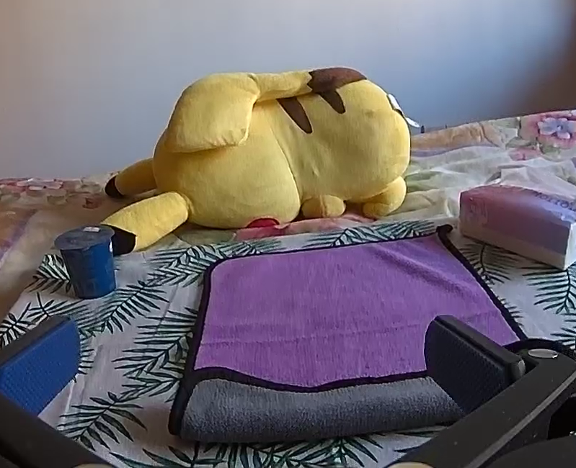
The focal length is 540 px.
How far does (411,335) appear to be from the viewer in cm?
46.1

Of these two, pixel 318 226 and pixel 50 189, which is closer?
pixel 318 226

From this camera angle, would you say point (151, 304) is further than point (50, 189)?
No

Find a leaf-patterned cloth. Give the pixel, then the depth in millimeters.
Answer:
[136, 346], 481 millimeters

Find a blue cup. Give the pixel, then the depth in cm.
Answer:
(87, 263), 55.7 cm

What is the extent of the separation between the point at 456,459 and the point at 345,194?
74.1cm

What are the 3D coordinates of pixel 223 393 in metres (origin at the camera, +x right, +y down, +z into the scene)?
(-0.045, 0.113, 0.367)

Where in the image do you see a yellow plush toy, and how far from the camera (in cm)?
(288, 159), 77.5 cm

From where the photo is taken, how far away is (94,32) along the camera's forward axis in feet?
5.369

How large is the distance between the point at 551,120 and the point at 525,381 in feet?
3.812

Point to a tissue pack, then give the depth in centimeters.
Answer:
(529, 224), 56.3 centimeters

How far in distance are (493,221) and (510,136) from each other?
532 mm

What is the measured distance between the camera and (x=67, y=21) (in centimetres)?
161.3

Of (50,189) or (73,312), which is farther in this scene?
(50,189)

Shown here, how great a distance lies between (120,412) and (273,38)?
5.029 ft

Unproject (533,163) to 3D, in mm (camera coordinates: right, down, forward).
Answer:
(466, -127, 935)

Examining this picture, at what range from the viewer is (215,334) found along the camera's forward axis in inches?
19.10

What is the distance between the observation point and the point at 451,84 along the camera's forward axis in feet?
5.869

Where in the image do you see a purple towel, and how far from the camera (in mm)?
[345,310], 508 mm

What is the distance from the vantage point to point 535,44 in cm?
174.1

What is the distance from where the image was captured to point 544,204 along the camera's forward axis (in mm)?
560

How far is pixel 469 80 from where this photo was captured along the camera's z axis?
70.34 inches
